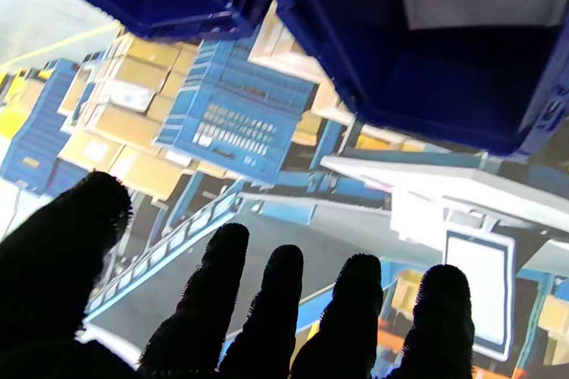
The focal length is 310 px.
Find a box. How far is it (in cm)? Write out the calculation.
Position in the image: (89, 150)
Edges: (83, 167), (97, 134)
Span in pixels = sqrt((97 - 83)^2 + (167 - 134)^2) = 36 px
True span ≈ 5.5 cm
Distance from the camera = focal length * true span / span in pixels = 310 * 5.5 / 36 = 47.4 cm
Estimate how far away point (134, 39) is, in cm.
50.3
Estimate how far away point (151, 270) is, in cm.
43.2
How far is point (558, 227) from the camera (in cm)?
38.7
